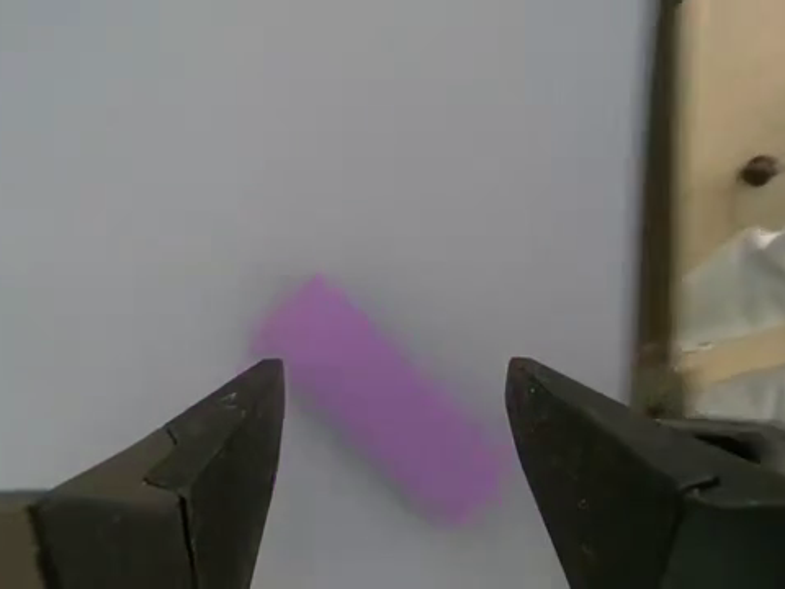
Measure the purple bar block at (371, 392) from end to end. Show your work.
True size ≈ 7.7 cm
Endpoints: (281, 304), (483, 502)
Size in pixels = sqrt((483 - 281)^2 + (502 - 304)^2) = 283 px
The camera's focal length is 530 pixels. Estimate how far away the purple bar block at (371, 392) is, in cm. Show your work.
Distance = focal length * true size / size in pixels = 530 * 7.7 / 283 = 14.4 cm
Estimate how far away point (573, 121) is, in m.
0.168
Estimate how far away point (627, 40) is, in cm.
17.5
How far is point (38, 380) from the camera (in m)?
0.137
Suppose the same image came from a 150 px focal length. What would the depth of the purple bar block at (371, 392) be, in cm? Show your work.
Distance = focal length * true size / size in pixels = 150 * 7.7 / 283 = 4.1 cm
